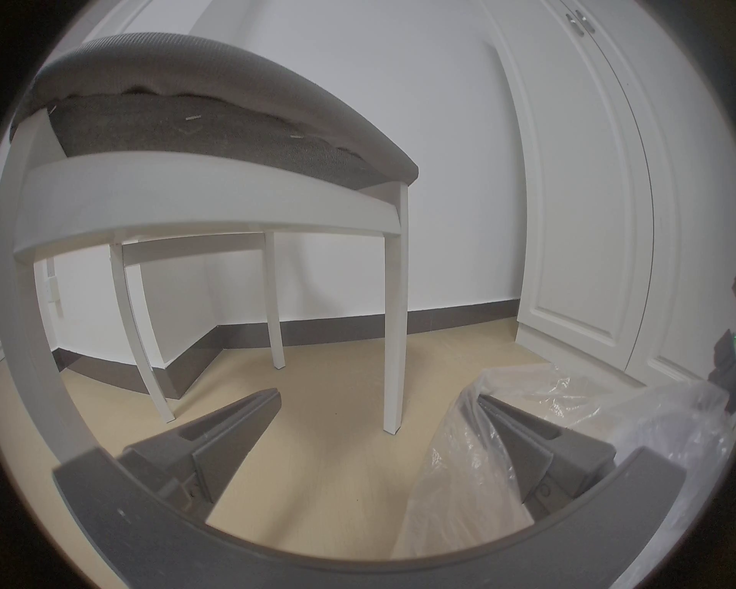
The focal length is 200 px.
Distance of point <426, 408> relative to point <427, 410>? Use millimetres.
around 9 mm

Could you estimate how far point <506, 241> is from the camera? Use millimetres.
around 754 mm

Can you tell how far point <426, 408> is from the camera? Use millimetres.
around 386 mm

Which one is closer up, point <346, 433> or point <480, 269>?
point <346, 433>

From where this photo was taken, how far away is point <427, 410>? Use millimetres.
around 377 mm

What is the distance between the camera and point <424, 218>? Use millimetres.
around 660 mm

What is the distance between the camera and point <361, 279>? Use millimetres.
around 666 mm

